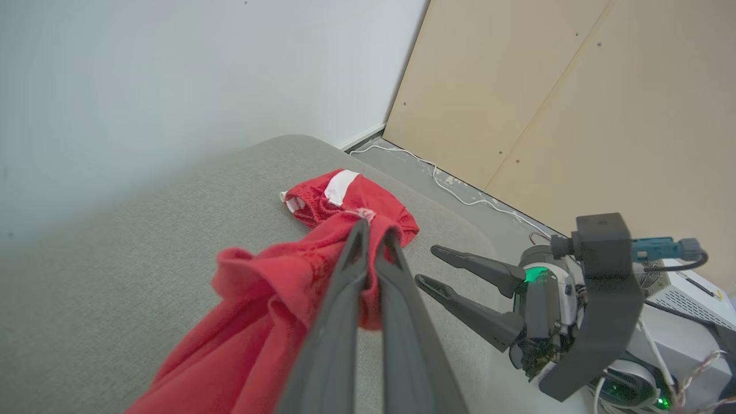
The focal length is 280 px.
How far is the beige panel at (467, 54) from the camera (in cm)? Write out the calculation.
True span ~ 56.3 cm
Edge pixels: (420, 29), (547, 96)
Apparent span = sqrt((547 - 420)**2 + (96 - 29)**2) = 144 px
Depth = focal length * true span / apparent span = 280 * 56.3 / 144 = 109.5 cm
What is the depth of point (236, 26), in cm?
48.4
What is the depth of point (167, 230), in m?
0.315
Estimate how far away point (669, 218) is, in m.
1.030
